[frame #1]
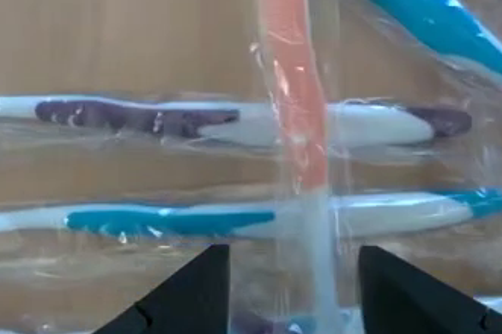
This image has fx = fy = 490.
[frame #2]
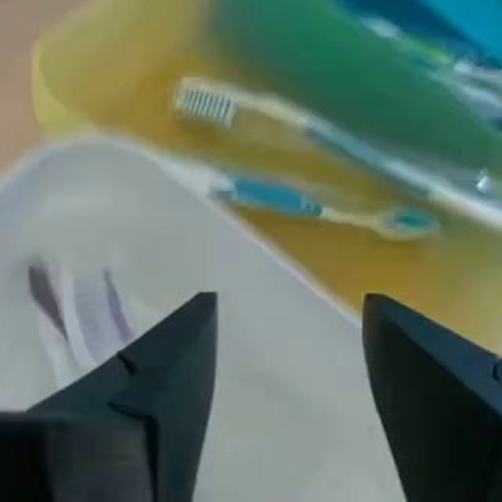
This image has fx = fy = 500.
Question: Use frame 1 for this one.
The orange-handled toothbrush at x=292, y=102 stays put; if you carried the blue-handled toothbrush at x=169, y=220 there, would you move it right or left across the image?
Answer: right

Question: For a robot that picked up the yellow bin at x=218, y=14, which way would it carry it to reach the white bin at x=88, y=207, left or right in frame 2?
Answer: left

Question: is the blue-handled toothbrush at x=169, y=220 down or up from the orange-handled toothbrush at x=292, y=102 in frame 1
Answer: down

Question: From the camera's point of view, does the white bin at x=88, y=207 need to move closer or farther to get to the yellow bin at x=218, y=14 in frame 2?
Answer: farther

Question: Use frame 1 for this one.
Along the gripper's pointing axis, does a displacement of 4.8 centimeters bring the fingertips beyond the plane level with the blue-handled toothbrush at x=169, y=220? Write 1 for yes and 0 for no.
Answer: 1

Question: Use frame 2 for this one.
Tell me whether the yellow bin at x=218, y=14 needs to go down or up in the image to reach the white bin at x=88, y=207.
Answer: down

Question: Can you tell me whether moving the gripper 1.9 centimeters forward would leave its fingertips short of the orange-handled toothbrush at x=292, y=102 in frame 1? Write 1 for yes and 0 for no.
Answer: 1

